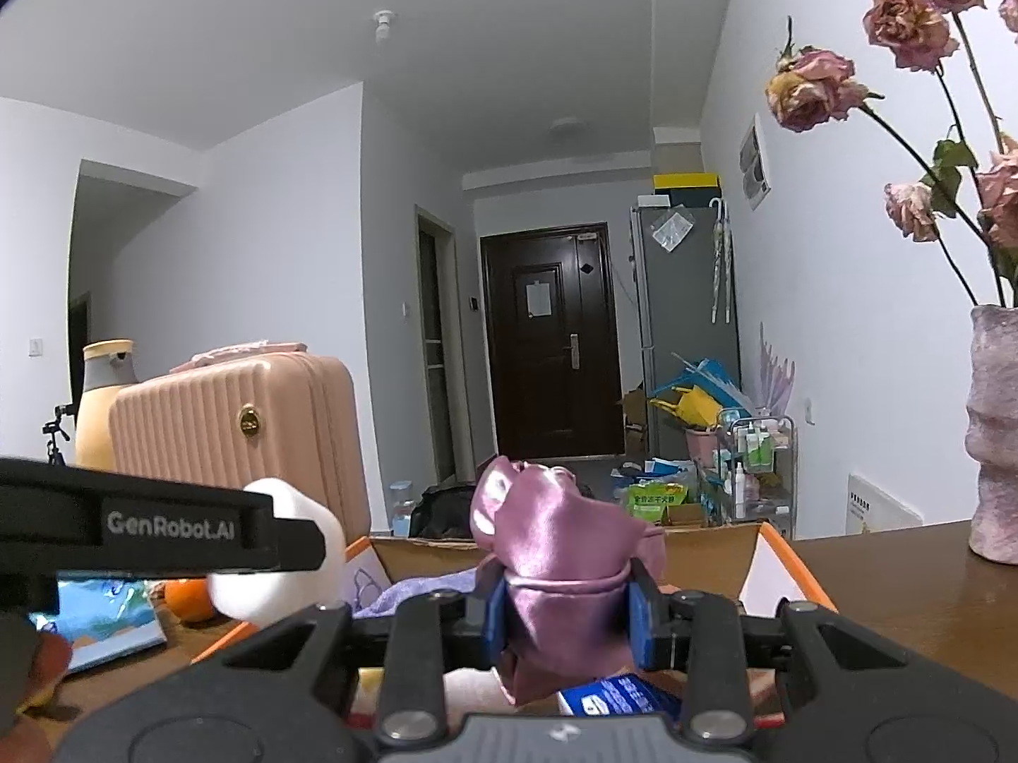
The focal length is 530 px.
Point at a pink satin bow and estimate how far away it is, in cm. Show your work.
Position in the image: (566, 548)
Edges: (555, 467), (595, 677)
Size in pixels = sqrt((595 - 555)^2 + (677 - 467)^2) = 214 px
Actual size ≈ 5.4 cm
Depth = focal length * actual size / size in pixels = 530 * 5.4 / 214 = 13.4 cm
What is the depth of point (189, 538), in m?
0.091
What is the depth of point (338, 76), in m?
2.250
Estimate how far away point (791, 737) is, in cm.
5.1
